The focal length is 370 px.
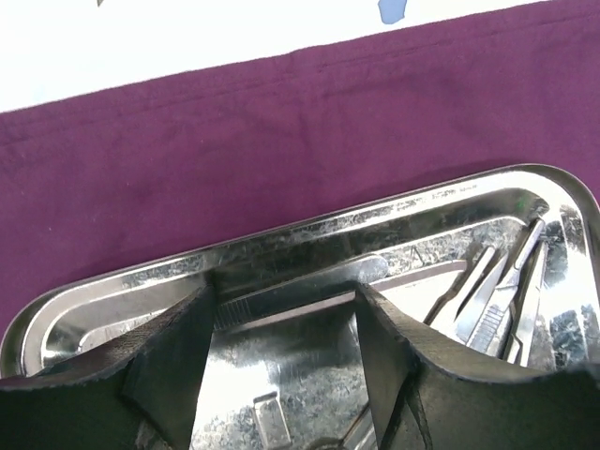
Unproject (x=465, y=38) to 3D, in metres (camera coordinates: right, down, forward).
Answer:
(0.064, -0.076, 0.145)

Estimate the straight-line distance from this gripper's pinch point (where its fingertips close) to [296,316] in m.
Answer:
0.013

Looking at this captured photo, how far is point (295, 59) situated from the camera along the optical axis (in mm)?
141

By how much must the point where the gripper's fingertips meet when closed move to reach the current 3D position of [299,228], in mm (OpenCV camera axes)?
(6, -24, -2)

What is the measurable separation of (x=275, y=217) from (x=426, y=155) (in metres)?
0.066

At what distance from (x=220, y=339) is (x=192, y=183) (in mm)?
64

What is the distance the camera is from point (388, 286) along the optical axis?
0.153 m

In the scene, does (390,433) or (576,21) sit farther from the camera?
(576,21)

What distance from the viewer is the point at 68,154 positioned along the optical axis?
140mm

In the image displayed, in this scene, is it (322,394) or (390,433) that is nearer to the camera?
(390,433)

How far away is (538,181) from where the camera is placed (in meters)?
0.151

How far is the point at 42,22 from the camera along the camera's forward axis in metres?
0.137

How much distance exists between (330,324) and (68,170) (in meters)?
0.120

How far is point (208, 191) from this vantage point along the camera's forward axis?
0.145 meters

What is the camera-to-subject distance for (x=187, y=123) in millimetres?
141

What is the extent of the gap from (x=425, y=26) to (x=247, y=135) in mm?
83

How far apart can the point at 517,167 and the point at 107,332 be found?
0.180 metres

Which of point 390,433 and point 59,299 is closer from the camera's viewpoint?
point 390,433

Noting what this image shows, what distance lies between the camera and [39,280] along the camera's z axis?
145 millimetres

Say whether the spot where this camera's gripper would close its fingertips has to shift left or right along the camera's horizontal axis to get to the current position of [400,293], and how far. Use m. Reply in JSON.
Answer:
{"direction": "right", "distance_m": 0.048}

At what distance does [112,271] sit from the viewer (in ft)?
0.474

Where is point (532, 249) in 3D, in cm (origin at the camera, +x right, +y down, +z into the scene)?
(9.5, 0.9, 15.3)

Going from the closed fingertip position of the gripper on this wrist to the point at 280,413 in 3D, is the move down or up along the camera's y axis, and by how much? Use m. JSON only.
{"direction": "down", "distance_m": 0.053}

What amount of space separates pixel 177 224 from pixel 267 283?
43 mm

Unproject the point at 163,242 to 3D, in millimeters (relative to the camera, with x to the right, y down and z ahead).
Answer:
(-57, 6, 146)
